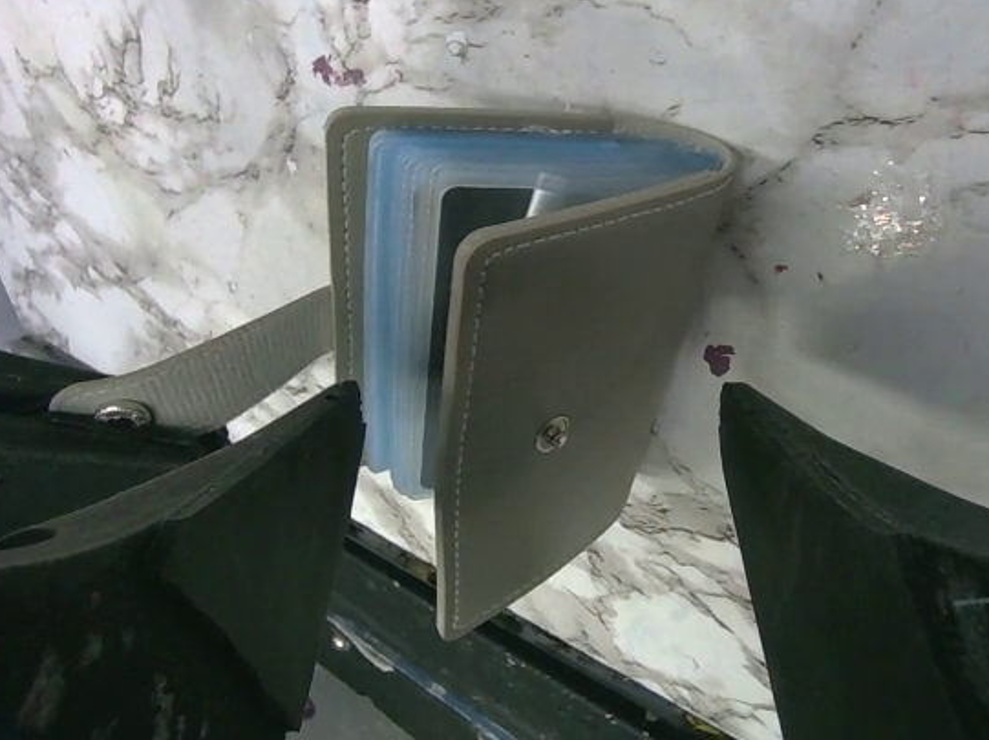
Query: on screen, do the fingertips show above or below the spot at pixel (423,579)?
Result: above
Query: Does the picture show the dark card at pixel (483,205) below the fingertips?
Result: no
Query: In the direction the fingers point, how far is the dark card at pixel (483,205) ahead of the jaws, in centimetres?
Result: 1.6
